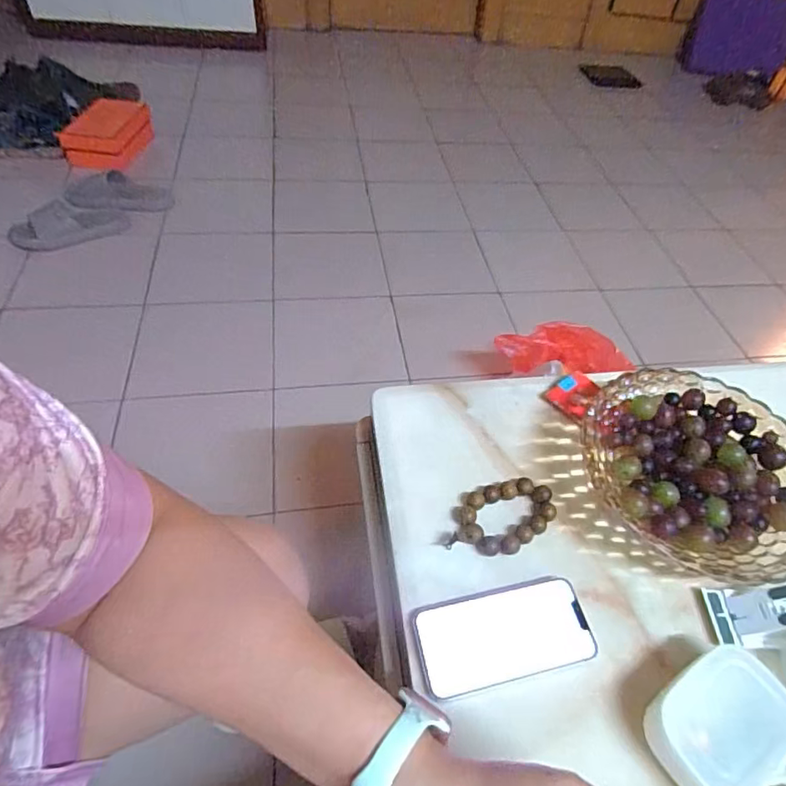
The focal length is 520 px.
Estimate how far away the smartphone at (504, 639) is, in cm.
44.1
